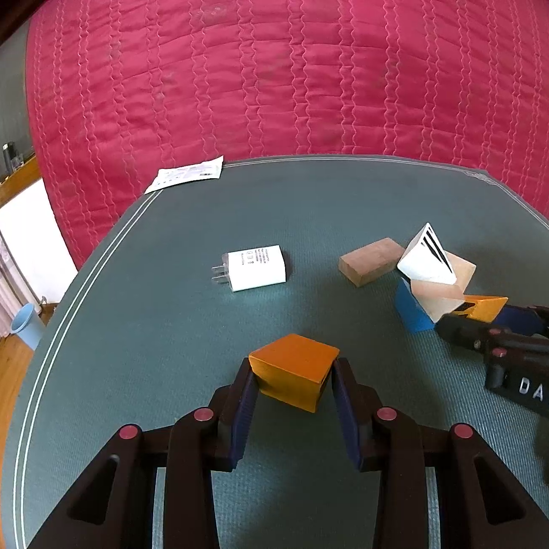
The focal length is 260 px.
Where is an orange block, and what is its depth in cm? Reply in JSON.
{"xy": [294, 371], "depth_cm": 9.6}
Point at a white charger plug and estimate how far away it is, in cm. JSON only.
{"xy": [256, 267], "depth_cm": 19.4}
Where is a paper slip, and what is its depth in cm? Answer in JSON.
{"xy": [188, 173], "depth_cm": 42.6}
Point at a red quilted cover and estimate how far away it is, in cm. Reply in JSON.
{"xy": [296, 84], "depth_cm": 39.9}
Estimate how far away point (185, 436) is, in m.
0.067
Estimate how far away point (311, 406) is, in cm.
10.4
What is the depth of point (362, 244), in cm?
24.5
